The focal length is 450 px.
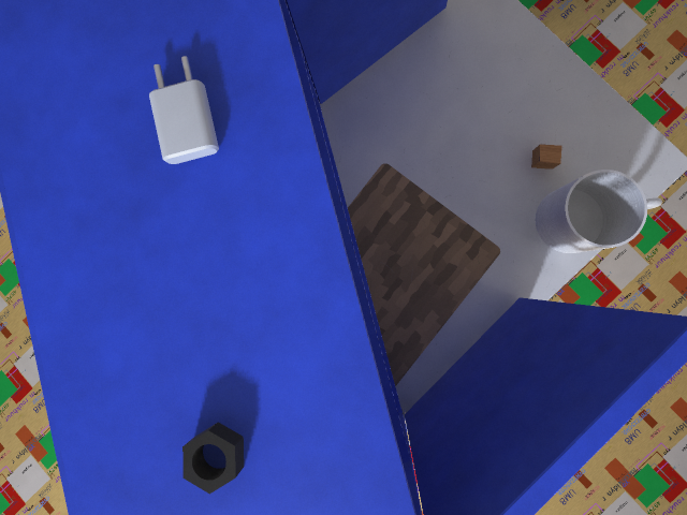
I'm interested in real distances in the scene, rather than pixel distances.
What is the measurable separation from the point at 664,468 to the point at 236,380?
1385mm

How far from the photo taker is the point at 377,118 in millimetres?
642

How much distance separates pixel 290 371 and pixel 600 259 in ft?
3.980

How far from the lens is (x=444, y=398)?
1.734ft

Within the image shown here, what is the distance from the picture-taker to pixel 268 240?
292 mm

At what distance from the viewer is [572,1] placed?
1290mm

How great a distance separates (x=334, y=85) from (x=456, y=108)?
0.569 ft

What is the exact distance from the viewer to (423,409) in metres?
0.563

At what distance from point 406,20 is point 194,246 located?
0.462 m

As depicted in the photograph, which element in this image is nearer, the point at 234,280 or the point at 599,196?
the point at 234,280

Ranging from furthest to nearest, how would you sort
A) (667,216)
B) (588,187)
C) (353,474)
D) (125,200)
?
(667,216) → (588,187) → (125,200) → (353,474)

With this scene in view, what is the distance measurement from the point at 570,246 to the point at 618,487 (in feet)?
3.323

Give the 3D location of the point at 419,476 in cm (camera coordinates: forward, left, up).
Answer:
(41.2, -6.9, -19.9)

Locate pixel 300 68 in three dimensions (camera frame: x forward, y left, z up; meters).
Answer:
(0.467, 0.045, 0.195)

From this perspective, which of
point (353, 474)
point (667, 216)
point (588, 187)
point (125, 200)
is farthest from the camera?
point (667, 216)

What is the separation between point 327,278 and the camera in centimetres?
28.8

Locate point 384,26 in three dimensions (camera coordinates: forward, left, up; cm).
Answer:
(56.9, -5.2, 29.0)

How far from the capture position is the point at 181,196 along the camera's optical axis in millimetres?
298

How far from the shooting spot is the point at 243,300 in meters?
0.291

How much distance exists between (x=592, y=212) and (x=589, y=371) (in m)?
0.359

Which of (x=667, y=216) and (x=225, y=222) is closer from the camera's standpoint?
(x=225, y=222)

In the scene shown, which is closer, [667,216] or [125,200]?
[125,200]

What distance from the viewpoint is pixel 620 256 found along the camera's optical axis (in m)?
1.242
